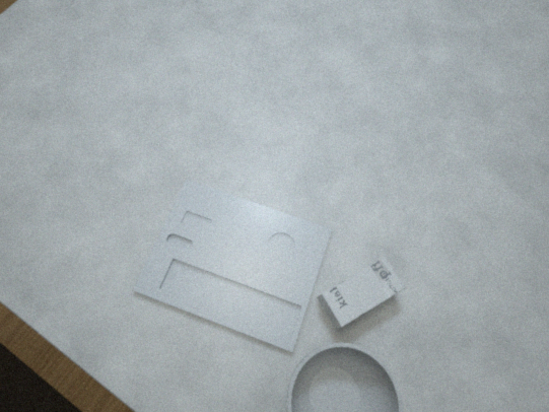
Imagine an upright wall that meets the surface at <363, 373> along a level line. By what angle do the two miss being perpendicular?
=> 52 deg
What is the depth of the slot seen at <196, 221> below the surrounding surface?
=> 3 millimeters
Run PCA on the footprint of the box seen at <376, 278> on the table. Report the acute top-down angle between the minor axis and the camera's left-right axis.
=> 55 deg
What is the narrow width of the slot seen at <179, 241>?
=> 14 millimeters
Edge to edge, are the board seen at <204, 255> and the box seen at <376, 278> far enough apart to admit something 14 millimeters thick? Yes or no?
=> no
